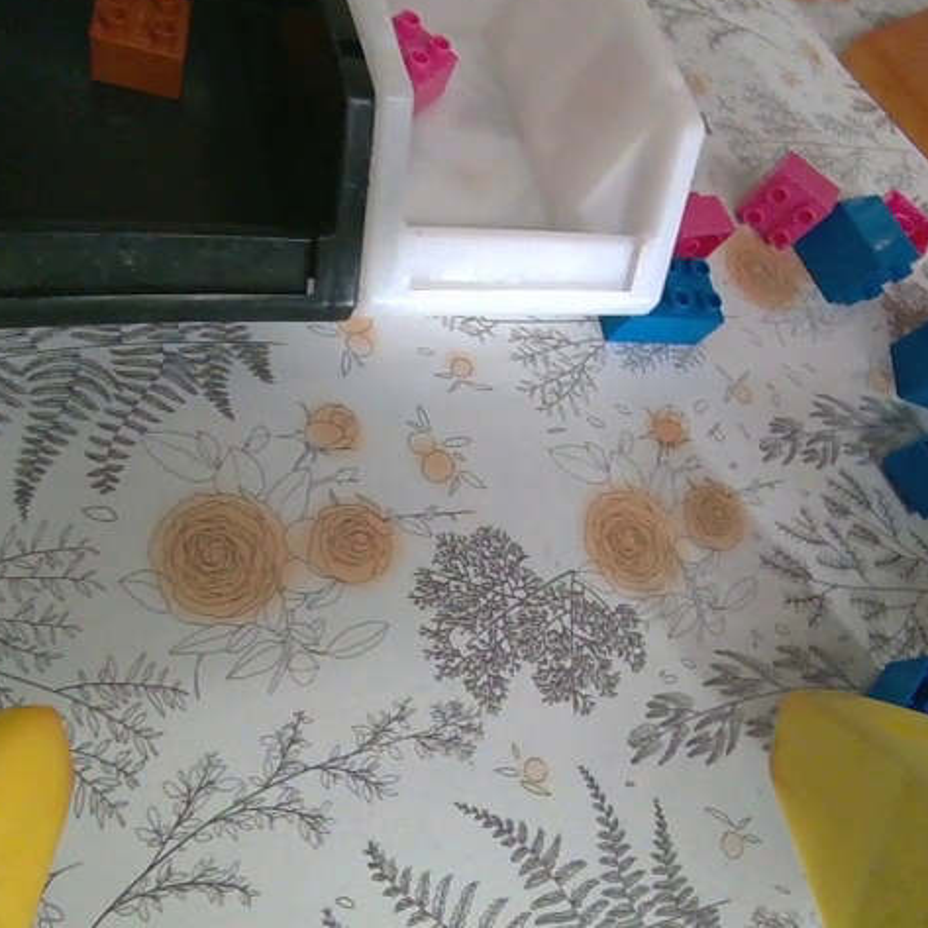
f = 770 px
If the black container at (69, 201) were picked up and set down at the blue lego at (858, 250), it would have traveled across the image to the right.
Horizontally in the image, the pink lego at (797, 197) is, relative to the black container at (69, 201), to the right.
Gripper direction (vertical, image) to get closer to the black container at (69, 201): up.
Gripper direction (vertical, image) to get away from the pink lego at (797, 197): down.
